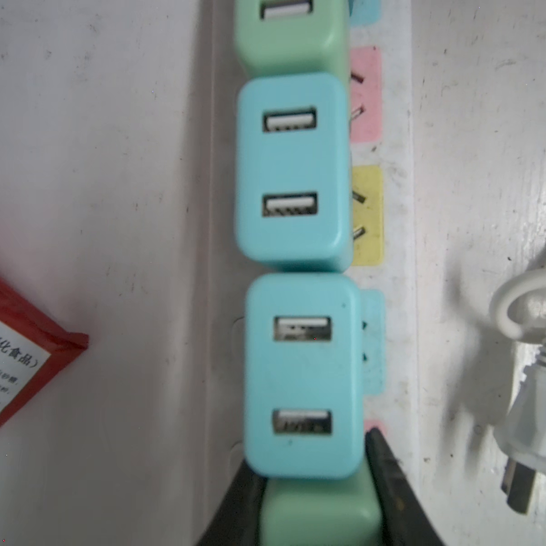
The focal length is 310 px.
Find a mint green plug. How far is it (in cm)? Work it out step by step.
Location: (315, 513)
Edges: (262, 502), (378, 502)
Size in the image = 378 - 262 = 116 px
True size ≈ 2.4 cm
Distance from the camera = focal length * true size / size in the image = 310 * 2.4 / 116 = 6.4 cm
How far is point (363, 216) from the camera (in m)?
0.109
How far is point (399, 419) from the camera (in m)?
0.106
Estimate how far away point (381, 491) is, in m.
0.071
